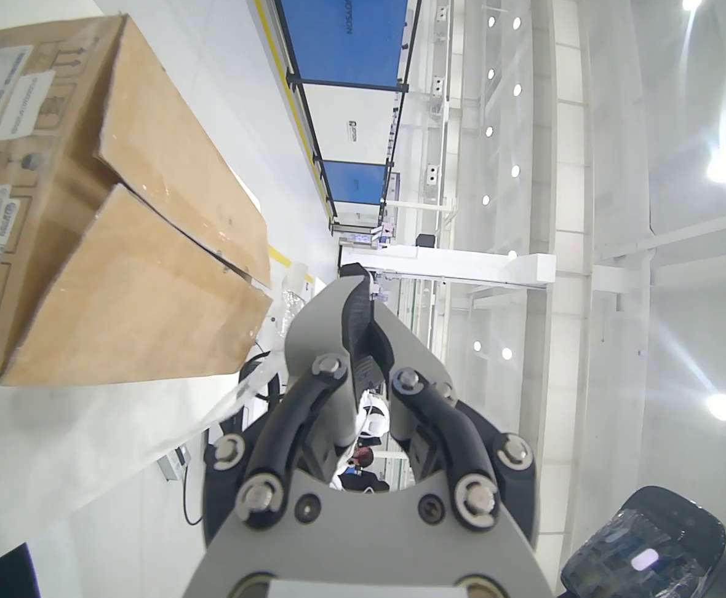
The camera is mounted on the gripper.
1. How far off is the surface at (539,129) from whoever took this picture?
Roughly 589.1 cm from the viewpoint.
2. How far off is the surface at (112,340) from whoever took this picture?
Roughly 19.3 cm from the viewpoint.
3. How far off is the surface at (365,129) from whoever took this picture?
Roughly 342.4 cm from the viewpoint.
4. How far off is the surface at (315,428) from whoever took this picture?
Roughly 8.3 cm from the viewpoint.
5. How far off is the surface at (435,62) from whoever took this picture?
Roughly 589.2 cm from the viewpoint.
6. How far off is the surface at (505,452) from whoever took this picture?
Roughly 7.0 cm from the viewpoint.
